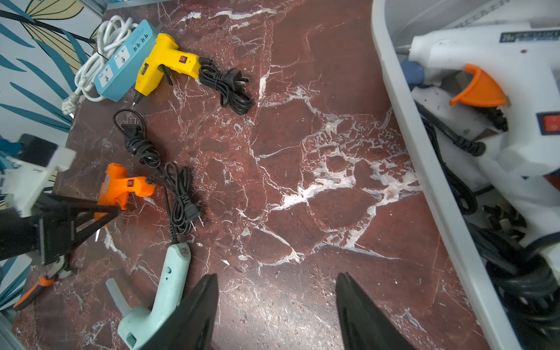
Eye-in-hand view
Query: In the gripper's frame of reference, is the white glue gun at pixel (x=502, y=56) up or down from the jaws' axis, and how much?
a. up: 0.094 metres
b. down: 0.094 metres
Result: a
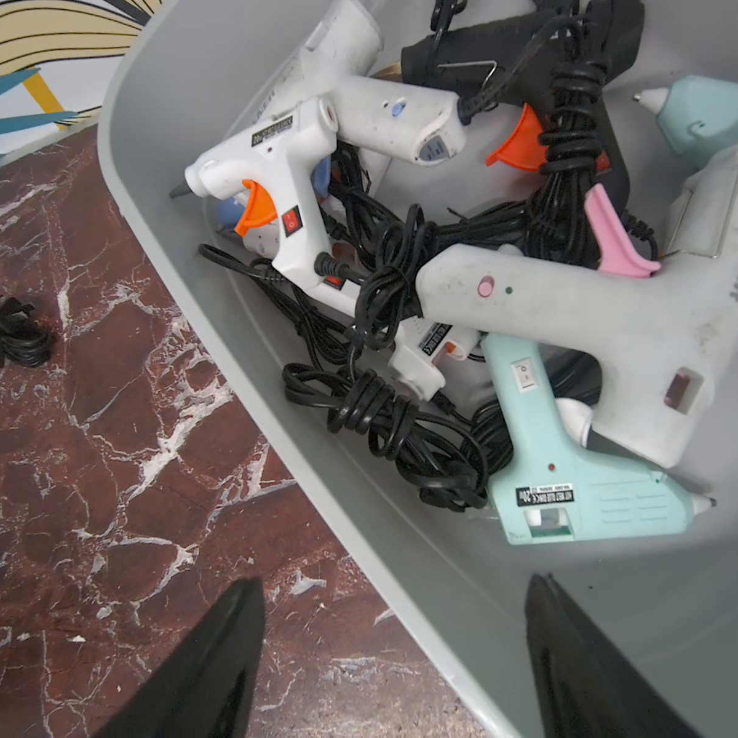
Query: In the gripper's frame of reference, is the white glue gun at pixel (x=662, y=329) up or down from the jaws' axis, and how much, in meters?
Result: up: 0.019 metres
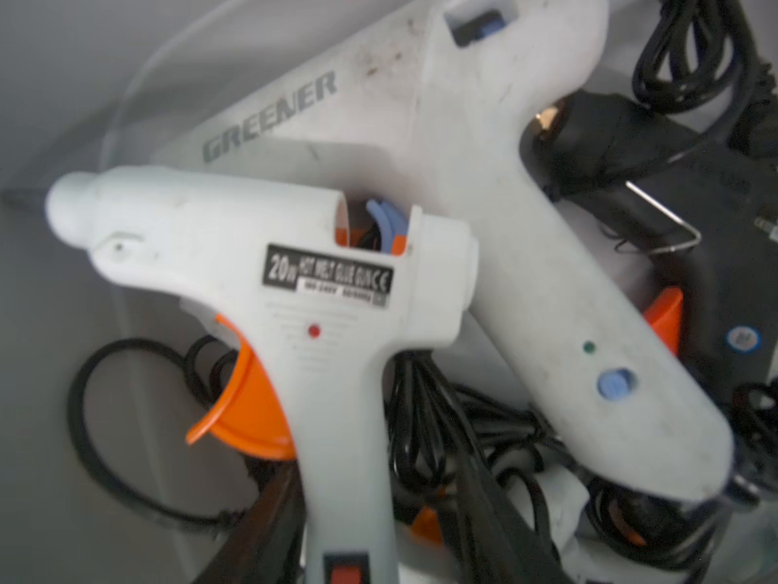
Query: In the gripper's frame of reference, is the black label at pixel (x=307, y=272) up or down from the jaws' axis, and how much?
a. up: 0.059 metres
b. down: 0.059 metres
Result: a
